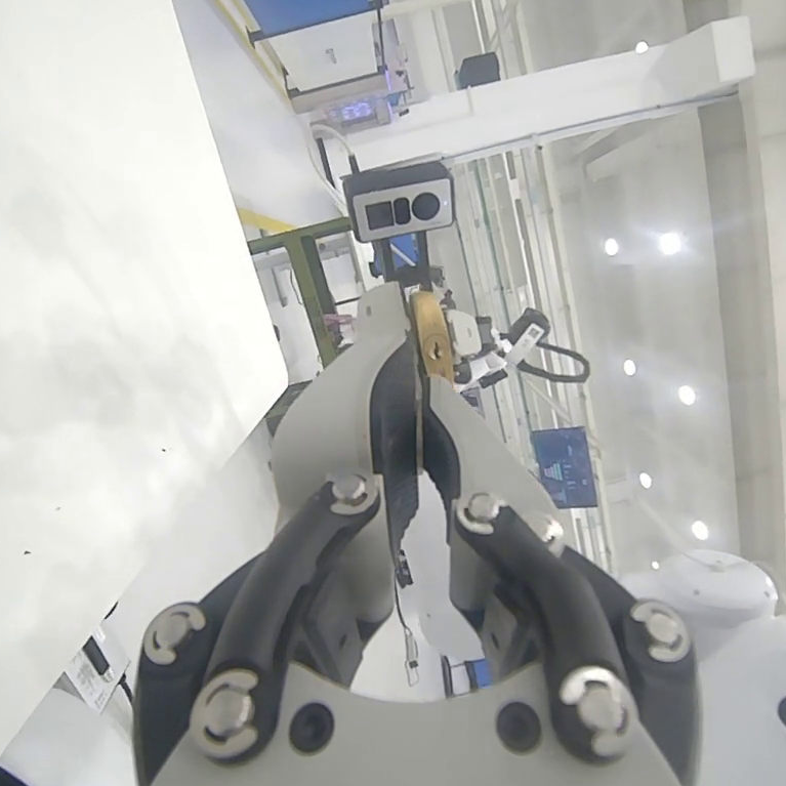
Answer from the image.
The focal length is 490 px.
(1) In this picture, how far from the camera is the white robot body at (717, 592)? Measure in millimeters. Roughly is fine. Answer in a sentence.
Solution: I'd estimate 497 millimetres.
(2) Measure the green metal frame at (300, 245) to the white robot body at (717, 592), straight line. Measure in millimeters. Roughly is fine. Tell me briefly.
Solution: Looks like 1692 millimetres.
